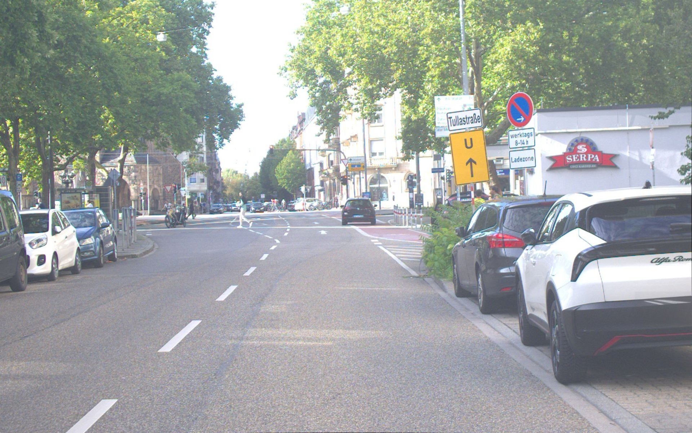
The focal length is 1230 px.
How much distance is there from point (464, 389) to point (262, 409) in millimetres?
1894

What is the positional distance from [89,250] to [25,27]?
5.95 meters

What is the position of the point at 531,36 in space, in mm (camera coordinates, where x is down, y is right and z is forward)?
(-7225, 7784, 51174)

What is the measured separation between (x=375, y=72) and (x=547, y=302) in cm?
4481

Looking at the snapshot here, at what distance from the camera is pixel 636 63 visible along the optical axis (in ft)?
192

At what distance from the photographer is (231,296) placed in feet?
63.4

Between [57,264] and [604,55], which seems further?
[604,55]

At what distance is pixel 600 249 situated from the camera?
31.2 ft

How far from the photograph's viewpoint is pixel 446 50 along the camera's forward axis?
5320 cm

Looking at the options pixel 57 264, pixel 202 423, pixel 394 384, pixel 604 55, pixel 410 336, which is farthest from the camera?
pixel 604 55

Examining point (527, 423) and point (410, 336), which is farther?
point (410, 336)

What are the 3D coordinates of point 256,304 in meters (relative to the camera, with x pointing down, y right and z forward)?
(1.33, -1.27, 17.93)

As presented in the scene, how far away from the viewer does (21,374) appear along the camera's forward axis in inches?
428

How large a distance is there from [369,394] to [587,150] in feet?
126

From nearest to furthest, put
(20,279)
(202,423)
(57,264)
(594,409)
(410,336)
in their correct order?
1. (202,423)
2. (594,409)
3. (410,336)
4. (20,279)
5. (57,264)

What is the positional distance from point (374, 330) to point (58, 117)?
5657 centimetres

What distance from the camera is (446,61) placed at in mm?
53268

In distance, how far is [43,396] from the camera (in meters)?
9.67

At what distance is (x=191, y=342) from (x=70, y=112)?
58044 mm

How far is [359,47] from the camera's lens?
178 ft

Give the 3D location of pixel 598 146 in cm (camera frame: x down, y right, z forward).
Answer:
(-247, 969, 4701)

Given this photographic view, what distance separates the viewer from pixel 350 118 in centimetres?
6815

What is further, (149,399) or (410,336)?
(410,336)
